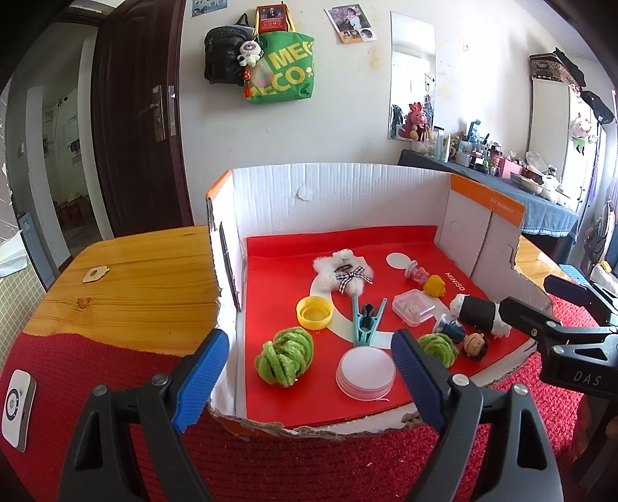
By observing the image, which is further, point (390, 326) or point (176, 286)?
point (176, 286)

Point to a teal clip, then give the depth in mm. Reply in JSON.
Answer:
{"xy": [367, 321], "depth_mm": 185}

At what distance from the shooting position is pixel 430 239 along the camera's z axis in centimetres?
30.5

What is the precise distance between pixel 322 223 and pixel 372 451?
23.2cm

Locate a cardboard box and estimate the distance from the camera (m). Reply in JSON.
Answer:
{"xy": [340, 193], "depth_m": 0.259}

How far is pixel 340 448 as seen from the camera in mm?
111

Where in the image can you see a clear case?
(413,308)

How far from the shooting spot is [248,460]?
103 mm

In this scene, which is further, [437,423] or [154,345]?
[154,345]

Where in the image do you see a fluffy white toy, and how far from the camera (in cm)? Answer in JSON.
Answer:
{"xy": [344, 272], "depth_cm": 23.4}

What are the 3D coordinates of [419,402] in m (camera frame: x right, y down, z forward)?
(0.041, 0.051, 0.072)

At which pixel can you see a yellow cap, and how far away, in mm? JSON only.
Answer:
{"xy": [314, 312], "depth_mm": 203}

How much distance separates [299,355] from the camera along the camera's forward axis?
0.139 meters

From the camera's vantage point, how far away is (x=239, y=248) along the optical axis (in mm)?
251

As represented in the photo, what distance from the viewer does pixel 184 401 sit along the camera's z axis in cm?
6.1

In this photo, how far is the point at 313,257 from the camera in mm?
278

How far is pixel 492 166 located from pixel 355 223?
1320mm

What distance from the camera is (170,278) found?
0.256 m

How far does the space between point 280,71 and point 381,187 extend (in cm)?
96.4

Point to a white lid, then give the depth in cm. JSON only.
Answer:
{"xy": [366, 372], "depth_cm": 13.8}

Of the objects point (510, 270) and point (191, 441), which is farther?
point (510, 270)

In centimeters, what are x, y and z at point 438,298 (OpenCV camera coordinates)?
(13.4, 3.2, 21.8)

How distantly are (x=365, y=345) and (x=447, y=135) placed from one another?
1223mm
